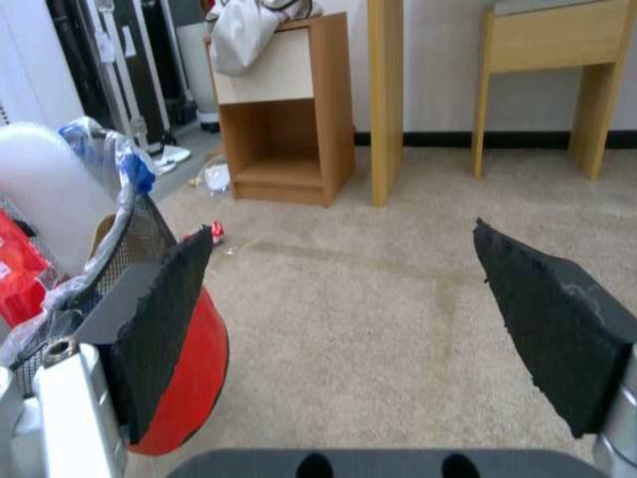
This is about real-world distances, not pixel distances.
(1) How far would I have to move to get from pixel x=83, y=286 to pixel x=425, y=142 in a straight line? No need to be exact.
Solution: 133 centimeters.
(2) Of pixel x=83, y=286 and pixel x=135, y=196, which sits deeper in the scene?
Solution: Pixel x=135, y=196.
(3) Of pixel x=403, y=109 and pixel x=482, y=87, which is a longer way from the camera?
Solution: Pixel x=403, y=109.
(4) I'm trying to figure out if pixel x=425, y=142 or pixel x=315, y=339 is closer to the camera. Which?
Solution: Pixel x=315, y=339.
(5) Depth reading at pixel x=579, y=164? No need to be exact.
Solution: 105 centimeters.
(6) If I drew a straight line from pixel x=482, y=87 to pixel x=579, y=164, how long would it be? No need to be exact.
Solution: 40 centimeters.
